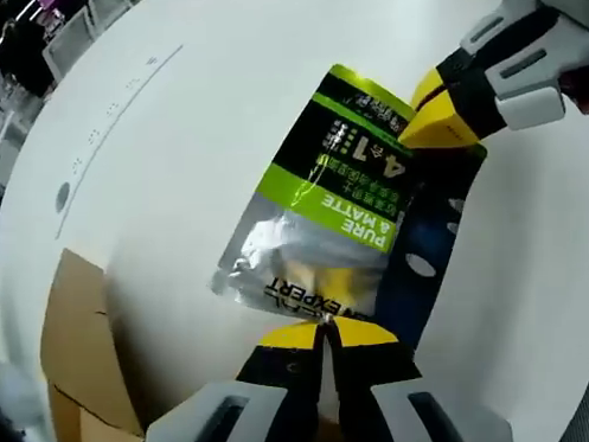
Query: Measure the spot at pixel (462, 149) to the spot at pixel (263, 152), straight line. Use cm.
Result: 13.3cm
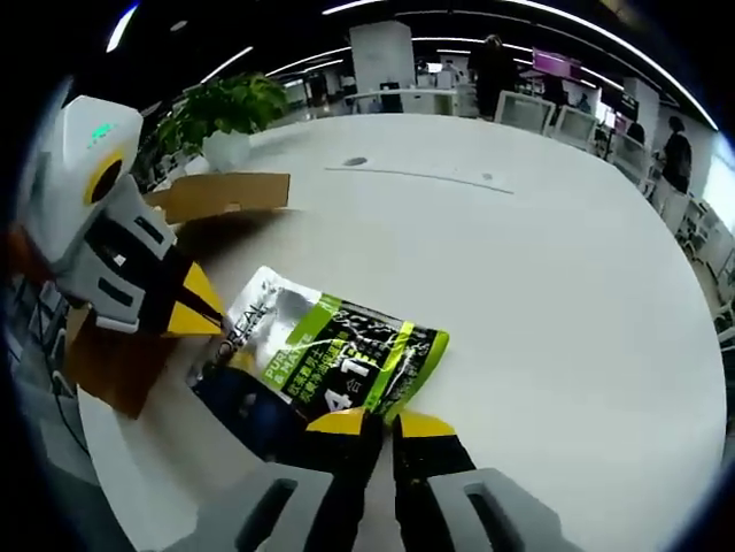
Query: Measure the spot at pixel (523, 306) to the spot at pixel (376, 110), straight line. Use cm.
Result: 472.2cm
